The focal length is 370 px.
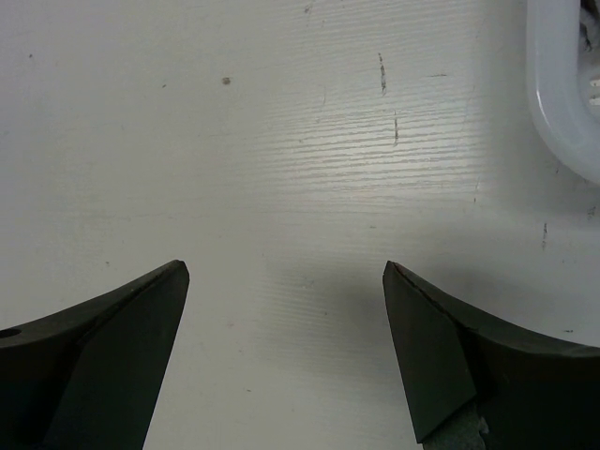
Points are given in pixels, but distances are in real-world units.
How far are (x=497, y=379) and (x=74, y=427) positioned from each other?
0.086m

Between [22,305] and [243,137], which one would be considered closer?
[243,137]

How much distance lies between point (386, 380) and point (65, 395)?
8.27 inches

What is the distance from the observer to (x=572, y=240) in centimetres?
20.0

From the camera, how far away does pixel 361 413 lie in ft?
0.824

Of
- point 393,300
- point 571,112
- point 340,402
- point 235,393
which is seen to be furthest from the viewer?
point 235,393

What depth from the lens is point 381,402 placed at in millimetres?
246

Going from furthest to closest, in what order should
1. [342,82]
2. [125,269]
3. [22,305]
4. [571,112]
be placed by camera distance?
[22,305] → [125,269] → [342,82] → [571,112]

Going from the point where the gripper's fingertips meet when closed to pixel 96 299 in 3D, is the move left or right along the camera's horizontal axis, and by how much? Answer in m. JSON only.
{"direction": "left", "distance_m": 0.050}

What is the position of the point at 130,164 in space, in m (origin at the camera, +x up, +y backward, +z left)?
(0.055, -0.301, 0.140)

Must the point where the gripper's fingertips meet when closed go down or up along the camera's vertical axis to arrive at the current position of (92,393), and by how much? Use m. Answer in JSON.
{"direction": "down", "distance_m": 0.020}

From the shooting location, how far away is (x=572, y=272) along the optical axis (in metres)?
0.201

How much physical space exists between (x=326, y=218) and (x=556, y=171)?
5.29 inches

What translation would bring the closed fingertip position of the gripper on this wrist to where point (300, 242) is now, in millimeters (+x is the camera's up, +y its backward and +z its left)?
(8, -106, -6)

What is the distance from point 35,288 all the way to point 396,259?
34.5 cm

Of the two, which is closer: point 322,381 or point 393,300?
point 393,300

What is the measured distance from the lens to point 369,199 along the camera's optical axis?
237 mm

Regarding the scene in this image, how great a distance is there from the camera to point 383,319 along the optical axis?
0.788 ft

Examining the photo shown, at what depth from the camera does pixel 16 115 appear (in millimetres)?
344

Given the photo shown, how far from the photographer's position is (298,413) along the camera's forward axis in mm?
268

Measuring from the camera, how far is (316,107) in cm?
24.3

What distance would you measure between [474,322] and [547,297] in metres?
0.157

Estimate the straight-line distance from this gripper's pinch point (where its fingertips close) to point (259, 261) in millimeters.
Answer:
121

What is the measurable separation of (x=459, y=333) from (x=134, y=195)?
285 millimetres

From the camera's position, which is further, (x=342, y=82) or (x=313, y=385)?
(x=313, y=385)

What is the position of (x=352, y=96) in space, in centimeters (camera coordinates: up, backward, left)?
(8.6, -23.4, -3.4)

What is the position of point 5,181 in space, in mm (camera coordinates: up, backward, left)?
(48, -357, 291)
